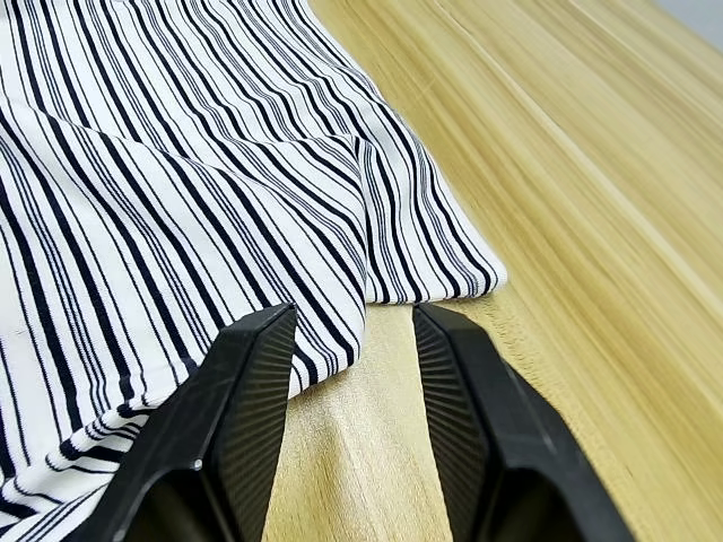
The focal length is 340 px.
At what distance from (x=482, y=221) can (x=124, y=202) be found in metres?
0.191

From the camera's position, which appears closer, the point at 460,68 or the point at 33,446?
the point at 33,446

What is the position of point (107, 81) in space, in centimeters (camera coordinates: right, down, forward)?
(-15.1, -12.4, 20.3)

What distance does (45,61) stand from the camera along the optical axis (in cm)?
19.9

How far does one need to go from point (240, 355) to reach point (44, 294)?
11.2 centimetres

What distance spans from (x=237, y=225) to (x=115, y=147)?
7.3cm

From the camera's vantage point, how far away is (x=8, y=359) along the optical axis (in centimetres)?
11.5

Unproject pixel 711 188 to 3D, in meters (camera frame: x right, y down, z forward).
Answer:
(0.320, -0.094, 0.308)

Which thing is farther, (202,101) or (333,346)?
(202,101)

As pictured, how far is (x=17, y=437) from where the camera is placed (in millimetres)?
104

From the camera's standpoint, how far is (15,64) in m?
0.192

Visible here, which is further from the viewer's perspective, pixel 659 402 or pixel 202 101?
pixel 202 101

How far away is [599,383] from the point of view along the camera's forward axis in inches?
6.70

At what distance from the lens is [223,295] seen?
0.143 metres

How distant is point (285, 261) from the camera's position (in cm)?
15.4

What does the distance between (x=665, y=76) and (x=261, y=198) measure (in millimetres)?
566

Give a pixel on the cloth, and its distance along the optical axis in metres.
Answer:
(327,326), 0.140 metres

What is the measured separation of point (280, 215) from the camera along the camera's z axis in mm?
168
